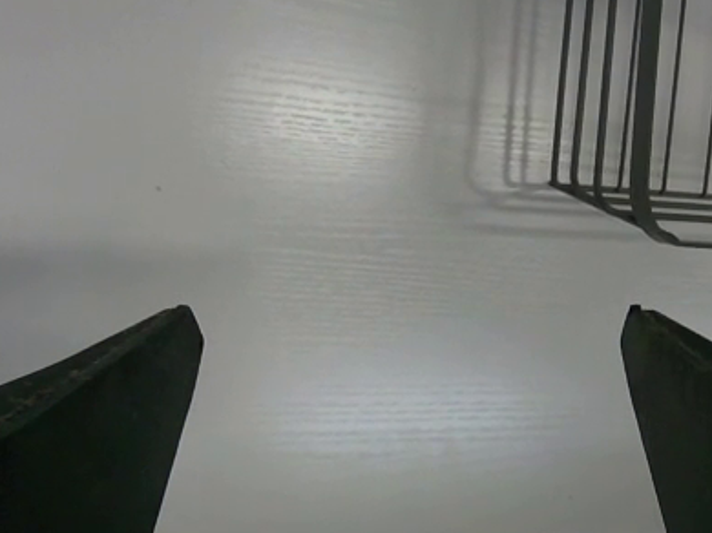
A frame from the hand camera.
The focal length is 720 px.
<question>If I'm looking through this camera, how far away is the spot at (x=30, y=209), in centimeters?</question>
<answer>30.5</answer>
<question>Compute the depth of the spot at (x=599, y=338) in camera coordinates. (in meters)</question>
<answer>0.396</answer>
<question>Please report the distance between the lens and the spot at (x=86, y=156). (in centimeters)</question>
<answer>30.7</answer>
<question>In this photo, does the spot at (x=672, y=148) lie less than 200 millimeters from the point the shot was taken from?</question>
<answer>nope</answer>
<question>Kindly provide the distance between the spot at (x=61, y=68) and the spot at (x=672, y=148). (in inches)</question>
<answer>12.3</answer>
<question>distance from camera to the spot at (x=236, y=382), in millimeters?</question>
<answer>341</answer>
